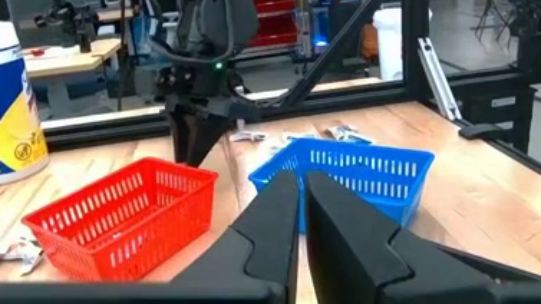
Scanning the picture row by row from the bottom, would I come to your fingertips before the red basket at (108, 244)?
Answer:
no
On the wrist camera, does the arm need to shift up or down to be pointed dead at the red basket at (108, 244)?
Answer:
down
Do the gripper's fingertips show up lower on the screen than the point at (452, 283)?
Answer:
no
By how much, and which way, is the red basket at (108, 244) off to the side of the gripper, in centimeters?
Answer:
13 to the left
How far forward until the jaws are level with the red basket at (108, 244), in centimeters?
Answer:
21
